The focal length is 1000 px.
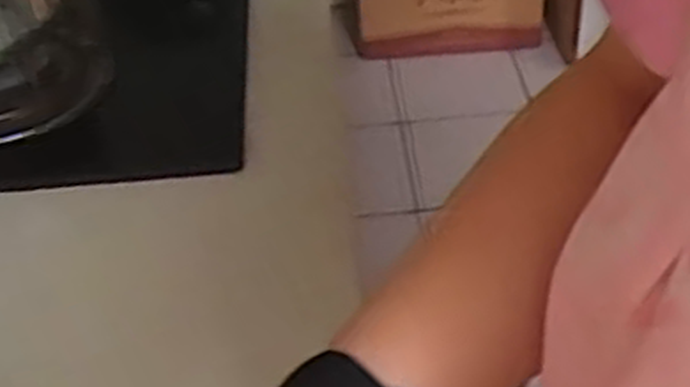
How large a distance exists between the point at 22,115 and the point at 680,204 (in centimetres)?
76.0

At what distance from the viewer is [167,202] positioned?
803mm

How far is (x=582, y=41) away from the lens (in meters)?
2.213

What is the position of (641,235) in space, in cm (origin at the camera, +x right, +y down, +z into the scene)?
(7.0, 1.0, 23.6)

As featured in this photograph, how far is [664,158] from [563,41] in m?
2.125

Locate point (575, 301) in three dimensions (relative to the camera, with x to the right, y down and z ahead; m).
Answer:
(0.062, 0.029, 0.268)

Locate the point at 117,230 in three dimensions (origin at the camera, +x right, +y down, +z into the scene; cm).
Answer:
(-17.7, 2.9, 78.4)

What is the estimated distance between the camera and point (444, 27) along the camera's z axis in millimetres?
2331

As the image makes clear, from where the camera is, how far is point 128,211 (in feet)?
2.607

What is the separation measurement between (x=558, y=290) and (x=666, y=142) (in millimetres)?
64

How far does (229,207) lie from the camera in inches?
31.85

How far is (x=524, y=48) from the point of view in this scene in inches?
93.96

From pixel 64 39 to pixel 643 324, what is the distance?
78.7 cm

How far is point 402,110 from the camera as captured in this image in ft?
7.713

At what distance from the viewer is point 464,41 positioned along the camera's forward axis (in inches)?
93.26

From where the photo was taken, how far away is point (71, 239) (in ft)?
2.565
